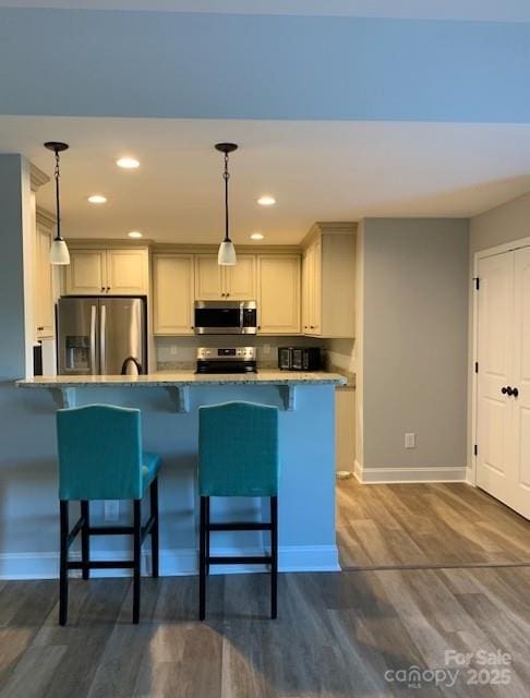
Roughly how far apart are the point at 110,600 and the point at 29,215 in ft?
7.09

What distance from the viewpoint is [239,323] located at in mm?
5391

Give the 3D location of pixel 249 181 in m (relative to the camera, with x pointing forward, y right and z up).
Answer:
(3.14, -0.10, 1.09)

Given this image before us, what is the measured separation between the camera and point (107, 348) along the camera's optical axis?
4957 mm

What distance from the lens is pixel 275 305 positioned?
18.2ft

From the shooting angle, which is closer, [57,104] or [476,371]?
[57,104]

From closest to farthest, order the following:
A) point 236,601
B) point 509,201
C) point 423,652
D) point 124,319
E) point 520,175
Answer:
point 423,652
point 236,601
point 520,175
point 509,201
point 124,319

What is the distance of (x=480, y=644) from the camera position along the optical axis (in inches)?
84.0

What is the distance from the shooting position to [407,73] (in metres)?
2.26

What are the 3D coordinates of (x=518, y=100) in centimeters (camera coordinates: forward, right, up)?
(230, 121, 118)

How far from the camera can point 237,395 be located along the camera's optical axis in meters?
2.74

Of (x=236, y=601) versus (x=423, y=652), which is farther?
(x=236, y=601)

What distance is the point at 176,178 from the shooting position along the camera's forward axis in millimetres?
3045

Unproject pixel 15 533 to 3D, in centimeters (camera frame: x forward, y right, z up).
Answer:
(270, -139, -103)

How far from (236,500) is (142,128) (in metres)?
2.02

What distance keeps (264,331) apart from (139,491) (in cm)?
342

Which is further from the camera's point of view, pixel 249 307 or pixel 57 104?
pixel 249 307

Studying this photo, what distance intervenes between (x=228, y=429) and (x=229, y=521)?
733mm

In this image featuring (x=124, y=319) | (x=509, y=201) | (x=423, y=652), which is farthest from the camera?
(x=124, y=319)

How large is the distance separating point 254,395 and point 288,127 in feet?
4.62

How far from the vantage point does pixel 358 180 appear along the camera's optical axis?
10.3ft

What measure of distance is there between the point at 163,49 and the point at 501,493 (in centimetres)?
384

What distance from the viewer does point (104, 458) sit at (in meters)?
2.29
